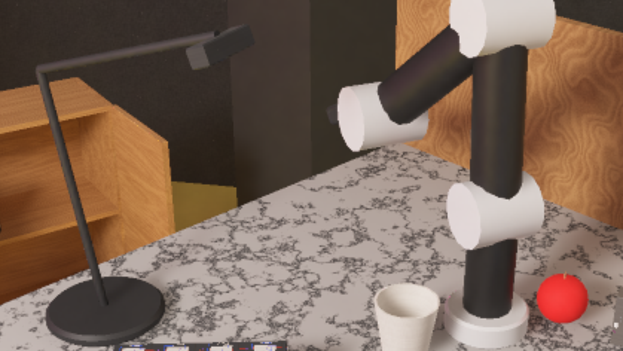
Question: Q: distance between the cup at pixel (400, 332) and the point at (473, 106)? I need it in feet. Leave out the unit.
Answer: 1.0

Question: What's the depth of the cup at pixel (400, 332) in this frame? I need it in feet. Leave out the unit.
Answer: 4.1

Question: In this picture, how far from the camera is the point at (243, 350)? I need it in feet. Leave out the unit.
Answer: 3.9

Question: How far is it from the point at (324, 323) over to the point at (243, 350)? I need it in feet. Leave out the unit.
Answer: 0.7

